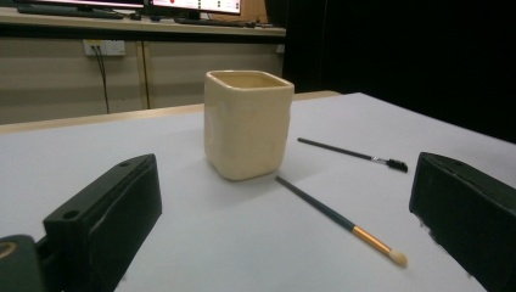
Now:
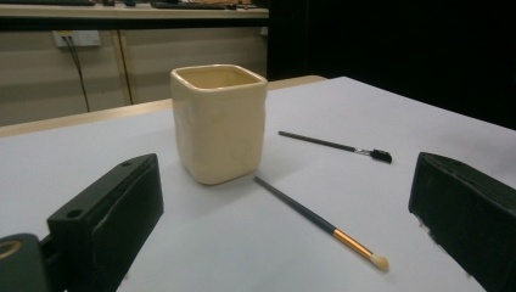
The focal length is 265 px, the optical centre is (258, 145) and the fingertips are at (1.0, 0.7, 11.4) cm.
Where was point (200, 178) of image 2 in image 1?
[225, 173]
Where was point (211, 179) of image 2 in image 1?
[236, 175]
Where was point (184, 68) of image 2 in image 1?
[217, 71]
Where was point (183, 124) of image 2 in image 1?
[214, 121]
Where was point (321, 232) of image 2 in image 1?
[341, 229]
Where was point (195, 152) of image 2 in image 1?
[223, 148]
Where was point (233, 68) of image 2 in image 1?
[260, 74]
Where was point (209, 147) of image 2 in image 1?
[238, 143]
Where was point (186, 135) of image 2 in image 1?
[216, 132]
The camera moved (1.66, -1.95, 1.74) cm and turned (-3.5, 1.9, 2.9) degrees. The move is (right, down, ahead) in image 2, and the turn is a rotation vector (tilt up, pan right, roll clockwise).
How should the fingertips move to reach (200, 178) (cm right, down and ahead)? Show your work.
In image 1: (225, 173)
Lens distortion: small
Corrected for the turn = (225, 173) rotated by (3.5, -1.9, -2.9) degrees = (217, 159)
Disparity in y = 159 − 178 = -19 px
Pixels from centre = 159 − 145 = 14 px
Depth = (focal length × move down − pixels from centre × move ahead) ÷ disparity = (265 × (-1.95) − 14 × 1.74) ÷ (-19) = (-516.75 − 24.36) ÷ (-19) = -541.11 ÷ (-19) = 28.5 cm
Right of the camera = (x − centre x) × depth ÷ focal length = (200 − 258) × 28.5 ÷ 265 = -6.2 cm
Down from the camera = (y − centre y) × depth ÷ focal length = (178 − 145) × 28.5 ÷ 265 = 3.5 cm
From the fingertips = (right, down, depth) − fingertips = (-6.2, 3.5, 28.5) − (1.0, 0.7, 11.4) = (-7.2, 2.8, 17.1) cm
Is that point where the fingertips would close? no
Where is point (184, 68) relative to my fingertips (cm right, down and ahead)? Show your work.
In image 1: (217, 71)
Lens distortion: small
Corrected for the turn = (217, 71) rotated by (3.5, -1.9, -2.9) degrees = (203, 55)
Disparity in x = 203 − 184 = 19 px
Pixels from centre = 203 − 258 = -55 px
Depth = (focal length × move right − pixels from centre × move ahead) ÷ disparity = (265 × 1.66 − (-55) × 1.74) ÷ 19 = (439.9 − (-95.7)) ÷ 19 = 535.6 ÷ 19 = 28.2 cm
Right of the camera = (x − centre x) × depth ÷ focal length = (184 − 258) × 28.2 ÷ 265 = -7.9 cm
Down from the camera = (y − centre y) × depth ÷ focal length = (68 − 145) × 28.2 ÷ 265 = -8.2 cm
From the fingertips = (right, down, depth) − fingertips = (-7.9, -8.2, 28.2) − (1.0, 0.7, 11.4) = (-8.9, -8.9, 16.8) cm
Is that point where the fingertips would close? no
